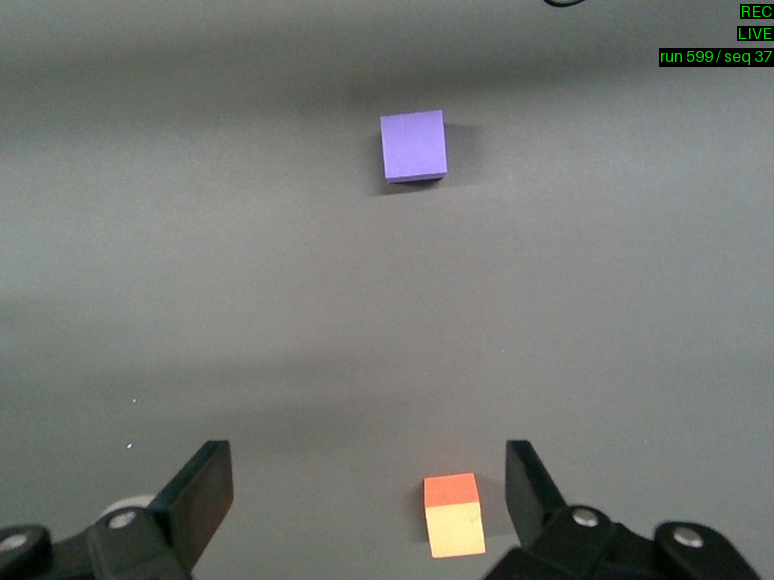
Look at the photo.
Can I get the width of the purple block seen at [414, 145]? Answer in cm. 6.2 centimetres.
